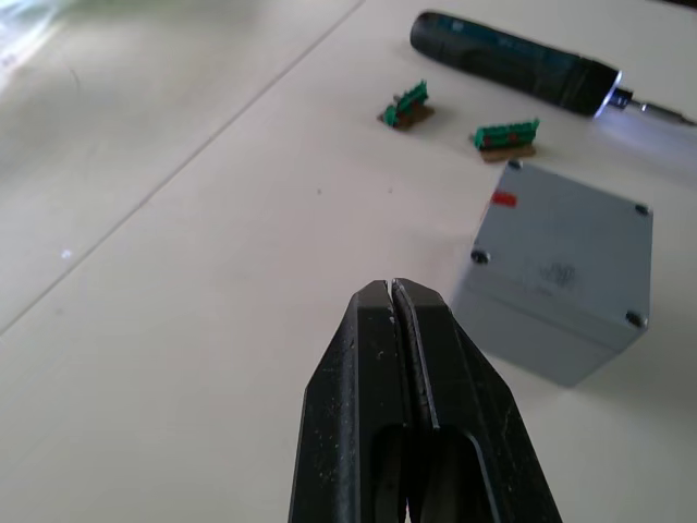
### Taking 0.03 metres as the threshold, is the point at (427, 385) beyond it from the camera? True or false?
True

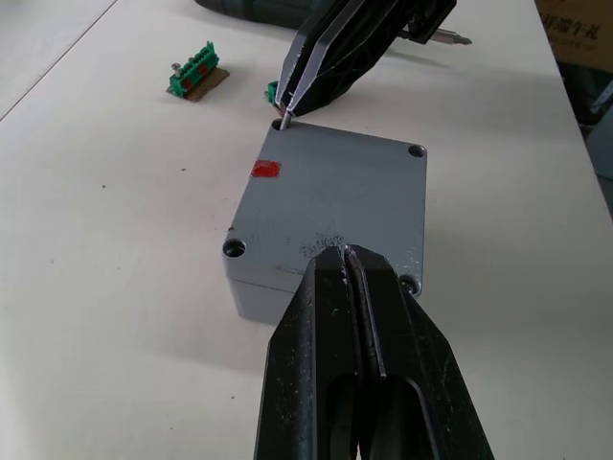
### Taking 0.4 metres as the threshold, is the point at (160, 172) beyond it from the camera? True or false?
False

